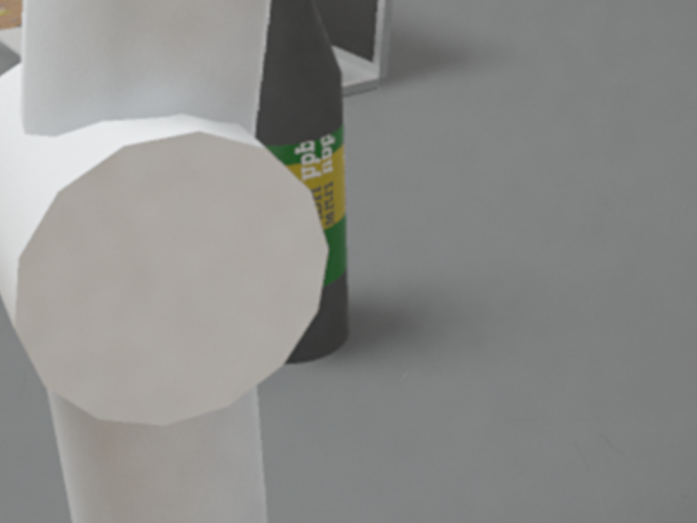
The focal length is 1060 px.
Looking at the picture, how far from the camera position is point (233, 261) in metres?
0.227

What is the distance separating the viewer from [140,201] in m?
0.211

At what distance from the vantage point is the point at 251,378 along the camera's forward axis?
0.242 metres

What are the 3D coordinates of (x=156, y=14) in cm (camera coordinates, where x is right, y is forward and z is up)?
(-3.8, 20.9, 4.8)

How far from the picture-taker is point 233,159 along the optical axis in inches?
8.53

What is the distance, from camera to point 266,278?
0.762 feet

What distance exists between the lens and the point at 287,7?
45.6 cm

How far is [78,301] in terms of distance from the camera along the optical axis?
0.704 feet

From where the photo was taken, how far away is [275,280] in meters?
0.233

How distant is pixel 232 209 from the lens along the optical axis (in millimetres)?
221
